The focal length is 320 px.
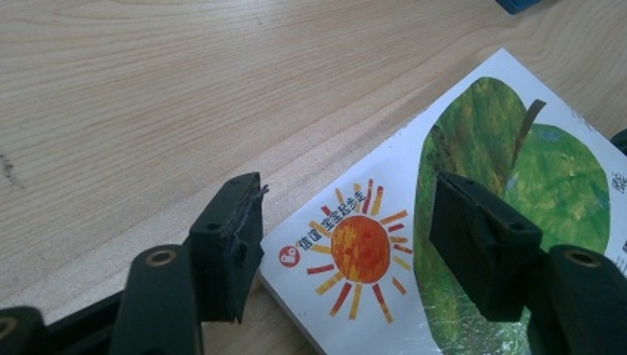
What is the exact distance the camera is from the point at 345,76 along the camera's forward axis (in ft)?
0.546

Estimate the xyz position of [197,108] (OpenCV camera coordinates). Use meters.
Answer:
(-0.049, -0.029, 0.138)

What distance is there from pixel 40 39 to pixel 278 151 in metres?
0.110

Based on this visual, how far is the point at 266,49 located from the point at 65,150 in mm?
97

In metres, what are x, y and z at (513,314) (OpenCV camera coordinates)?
(0.044, 0.030, 0.070)

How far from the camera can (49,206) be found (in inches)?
4.27

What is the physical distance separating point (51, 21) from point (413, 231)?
0.569 ft

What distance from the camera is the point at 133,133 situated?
4.97 inches

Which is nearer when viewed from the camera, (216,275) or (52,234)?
(216,275)

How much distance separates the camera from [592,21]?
256 mm

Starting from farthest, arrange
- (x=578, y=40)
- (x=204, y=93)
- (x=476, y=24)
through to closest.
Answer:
(x=578, y=40) → (x=476, y=24) → (x=204, y=93)

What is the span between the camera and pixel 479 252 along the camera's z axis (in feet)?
0.244

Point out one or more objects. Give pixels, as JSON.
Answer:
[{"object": "book", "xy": [473, 170]}]

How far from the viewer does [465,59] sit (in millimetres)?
196

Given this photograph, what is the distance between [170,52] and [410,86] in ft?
0.401

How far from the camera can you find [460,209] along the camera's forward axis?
0.084 m

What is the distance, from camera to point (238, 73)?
15.1cm

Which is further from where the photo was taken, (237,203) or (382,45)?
(382,45)
